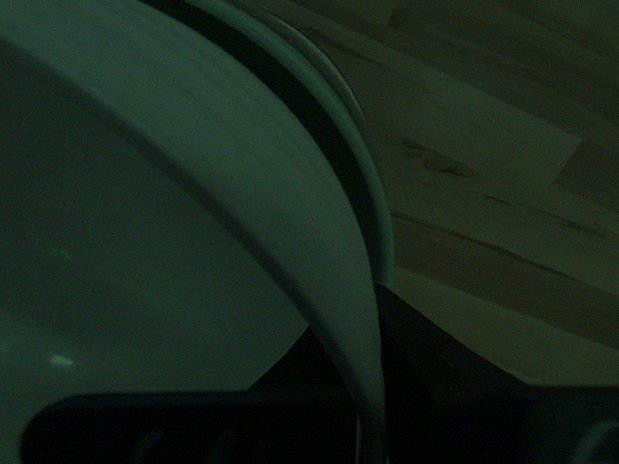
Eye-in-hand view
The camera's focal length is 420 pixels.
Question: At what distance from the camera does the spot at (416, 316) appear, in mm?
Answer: 85

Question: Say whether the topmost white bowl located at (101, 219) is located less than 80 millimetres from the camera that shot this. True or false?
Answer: false

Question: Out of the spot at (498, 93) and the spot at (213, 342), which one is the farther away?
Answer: spot at (498, 93)

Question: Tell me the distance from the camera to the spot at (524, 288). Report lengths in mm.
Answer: 316

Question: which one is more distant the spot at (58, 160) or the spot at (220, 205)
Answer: spot at (58, 160)

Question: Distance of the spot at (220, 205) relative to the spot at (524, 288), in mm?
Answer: 317

